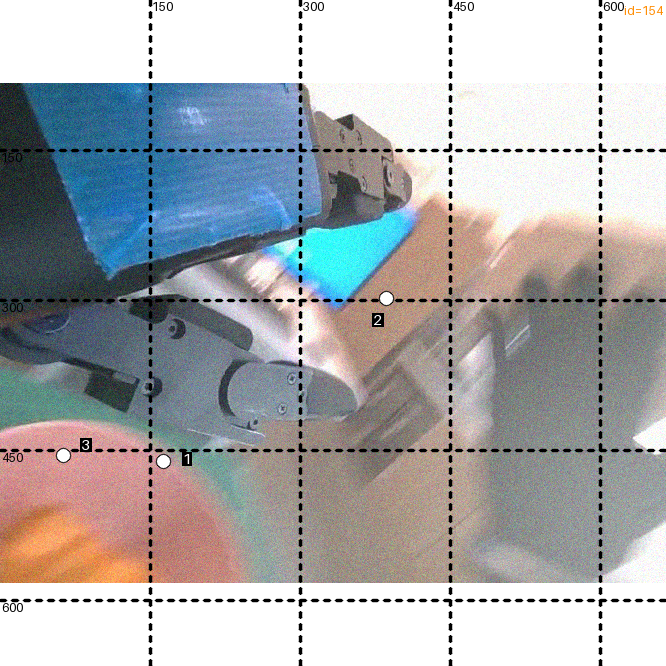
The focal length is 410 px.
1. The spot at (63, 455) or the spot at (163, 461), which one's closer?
spot at (63, 455)
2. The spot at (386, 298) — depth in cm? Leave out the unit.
334.8
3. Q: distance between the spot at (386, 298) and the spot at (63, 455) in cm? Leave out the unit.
316.5
